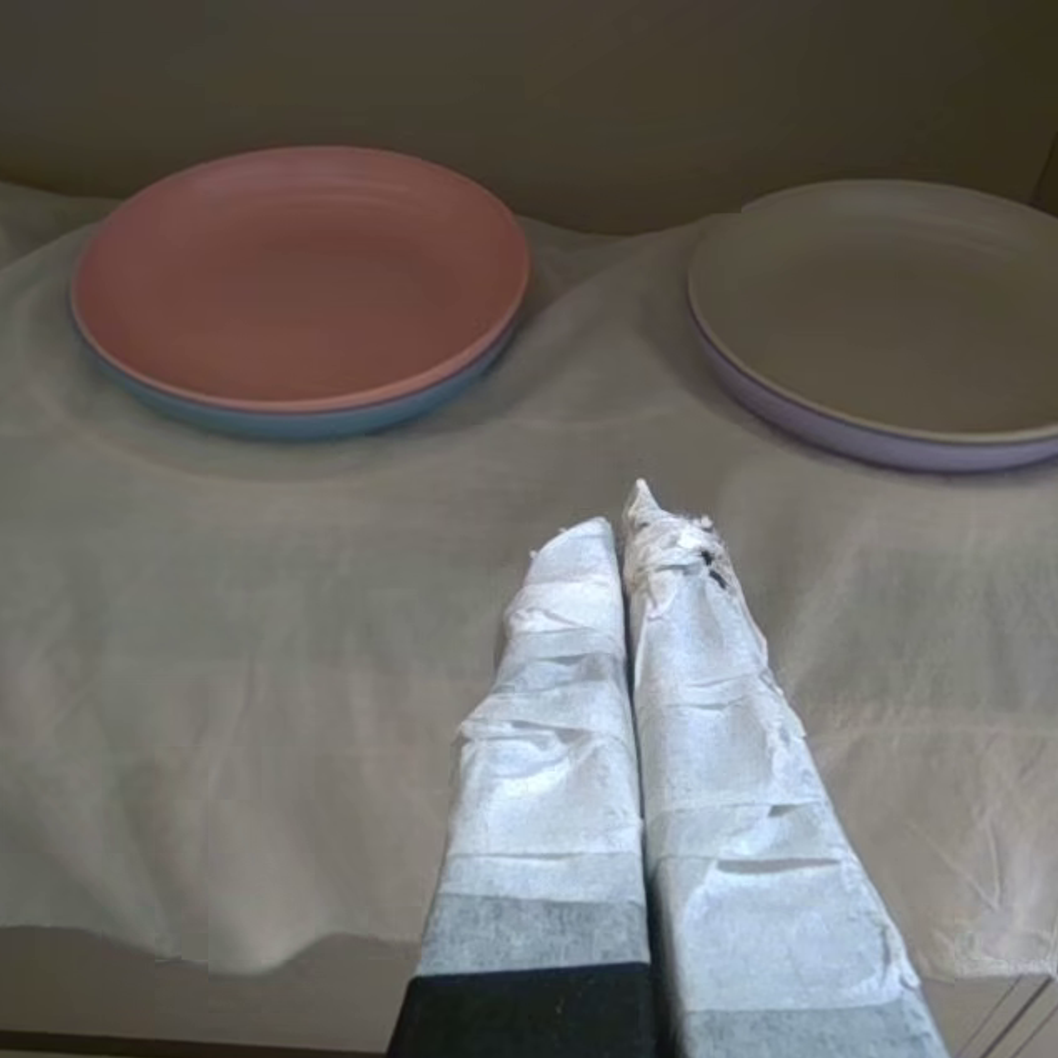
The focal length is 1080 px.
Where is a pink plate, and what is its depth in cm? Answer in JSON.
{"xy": [302, 277], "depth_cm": 49.9}
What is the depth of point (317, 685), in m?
0.426
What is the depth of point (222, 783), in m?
0.459
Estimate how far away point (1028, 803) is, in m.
0.465
